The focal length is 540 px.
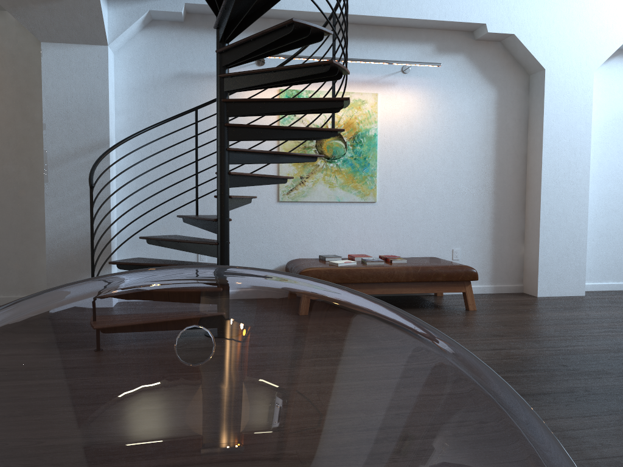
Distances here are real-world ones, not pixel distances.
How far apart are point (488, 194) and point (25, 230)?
5.02 meters

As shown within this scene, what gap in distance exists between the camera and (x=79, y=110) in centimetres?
516

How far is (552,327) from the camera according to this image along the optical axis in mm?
4650

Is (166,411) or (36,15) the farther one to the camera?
(36,15)

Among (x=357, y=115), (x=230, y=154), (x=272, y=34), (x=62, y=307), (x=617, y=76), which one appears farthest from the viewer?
(x=617, y=76)

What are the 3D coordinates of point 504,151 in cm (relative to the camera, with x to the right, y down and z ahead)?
(223, -95, 626)

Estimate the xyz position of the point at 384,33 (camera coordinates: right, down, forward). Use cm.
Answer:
(80, -220, 593)

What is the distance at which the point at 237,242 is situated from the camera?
5.79 meters

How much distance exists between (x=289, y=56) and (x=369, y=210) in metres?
1.84

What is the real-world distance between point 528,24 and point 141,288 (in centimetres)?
637

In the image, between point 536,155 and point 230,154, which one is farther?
point 536,155

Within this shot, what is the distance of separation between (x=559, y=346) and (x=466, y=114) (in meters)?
3.05

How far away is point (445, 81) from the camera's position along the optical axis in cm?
608

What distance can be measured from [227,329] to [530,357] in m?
3.67

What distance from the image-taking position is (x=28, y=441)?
454 mm

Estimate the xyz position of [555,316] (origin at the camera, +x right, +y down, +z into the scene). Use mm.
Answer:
(2301, 784, 5095)

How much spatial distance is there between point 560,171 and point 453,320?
2416 millimetres

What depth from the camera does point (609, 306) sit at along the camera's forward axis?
558cm

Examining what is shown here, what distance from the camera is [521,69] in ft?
20.5

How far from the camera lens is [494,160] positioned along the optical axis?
6246 mm

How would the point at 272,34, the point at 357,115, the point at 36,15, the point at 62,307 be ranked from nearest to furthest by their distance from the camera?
the point at 62,307 < the point at 272,34 < the point at 36,15 < the point at 357,115

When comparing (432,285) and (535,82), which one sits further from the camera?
(535,82)

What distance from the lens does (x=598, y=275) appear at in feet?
21.6
